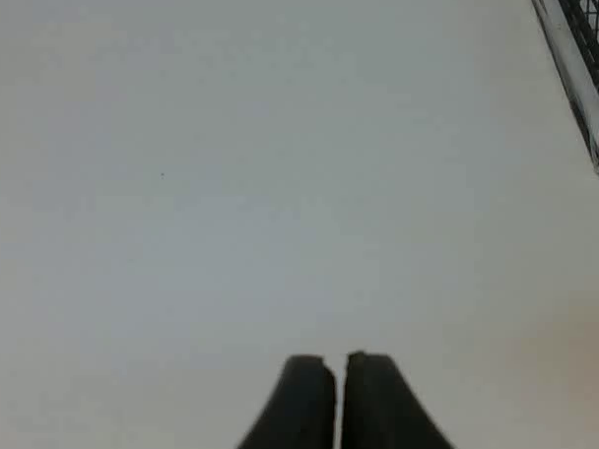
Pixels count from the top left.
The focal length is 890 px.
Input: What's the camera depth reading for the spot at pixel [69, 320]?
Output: about 32.2 centimeters
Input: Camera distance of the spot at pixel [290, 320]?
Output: about 30.9 centimeters
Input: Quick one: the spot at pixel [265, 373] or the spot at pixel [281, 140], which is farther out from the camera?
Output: the spot at pixel [281, 140]
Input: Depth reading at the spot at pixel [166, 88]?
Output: about 42.5 centimeters
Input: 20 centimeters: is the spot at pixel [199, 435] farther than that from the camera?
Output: yes
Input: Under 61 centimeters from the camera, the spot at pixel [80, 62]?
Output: yes
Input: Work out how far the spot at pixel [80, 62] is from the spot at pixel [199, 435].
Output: about 24.0 centimeters
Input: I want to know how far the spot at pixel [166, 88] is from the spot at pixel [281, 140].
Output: about 7.4 centimeters
